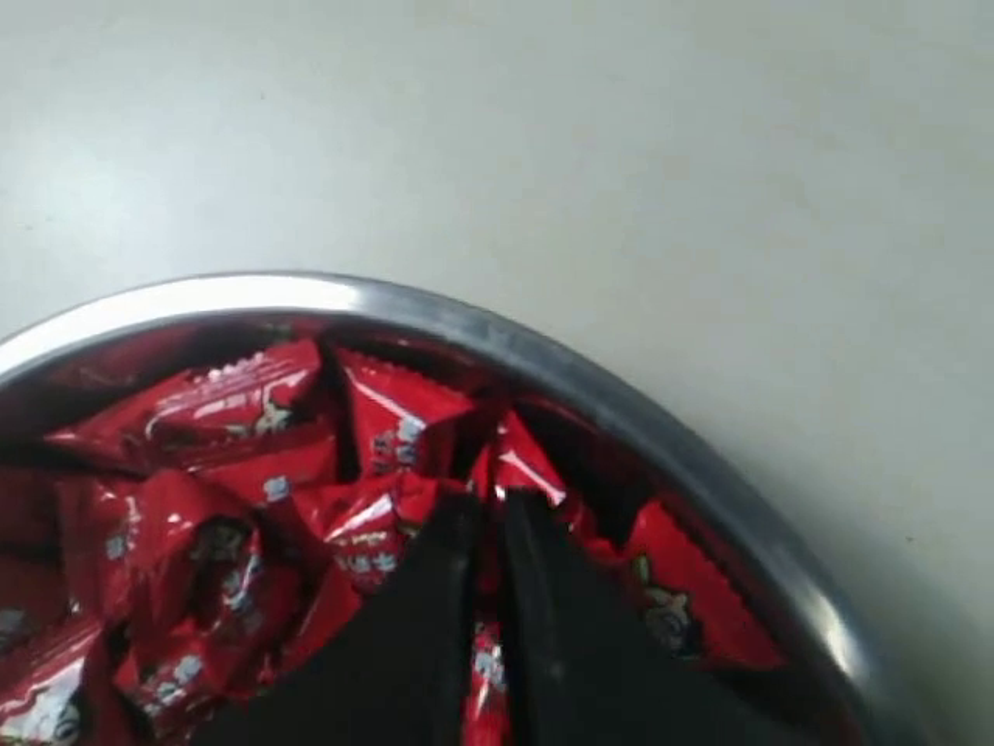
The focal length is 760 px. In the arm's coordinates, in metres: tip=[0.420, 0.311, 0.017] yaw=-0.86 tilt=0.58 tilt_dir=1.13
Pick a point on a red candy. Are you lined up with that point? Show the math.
Red candy: pixel (695, 614)
Going straight down, the gripper lands at: (534, 528)
Offset right in the image ~ 0.031 m
Offset up in the image ~ -0.010 m
Image right, in the arm's axes = (cos(yaw), sin(yaw)) = (cos(-0.86), sin(-0.86)) = (0.652, -0.758)
Image up, in the arm's axes = (-sin(yaw), cos(yaw)) = (0.758, 0.652)
Move = offset right * image right + offset up * image up = 0.031 * (0.652, -0.758) + (-0.010) * (0.758, 0.652) = (0.013, -0.030) m
Goal = tip + move = (0.420, 0.311) + (0.013, -0.030) = (0.433, 0.281) m
Distance to move = sqrt(0.013**2 + (-0.030)**2) = 0.033 m
Lined up (within 0.02 m)? 0.033 >= 0.02, so no
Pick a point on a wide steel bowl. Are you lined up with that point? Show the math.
Wide steel bowl: pixel (823, 633)
Going straight down, the gripper lands at: (534, 528)
Offset right in the image ~ 0.047 m
Offset up in the image ~ -0.009 m
Image right, in the arm's axes = (cos(yaw), sin(yaw)) = (cos(-0.86), sin(-0.86)) = (0.652, -0.758)
Image up, in the arm's axes = (-sin(yaw), cos(yaw)) = (0.758, 0.652)
Move = offset right * image right + offset up * image up = 0.047 * (0.652, -0.758) + (-0.009) * (0.758, 0.652) = (0.024, -0.041) m
Goal = tip + move = (0.420, 0.311) + (0.024, -0.041) = (0.444, 0.270) m
Distance to move = sqrt(0.024**2 + (-0.041)**2) = 0.048 m
Lined up (within 0.02 m)? 0.048 >= 0.02, so no
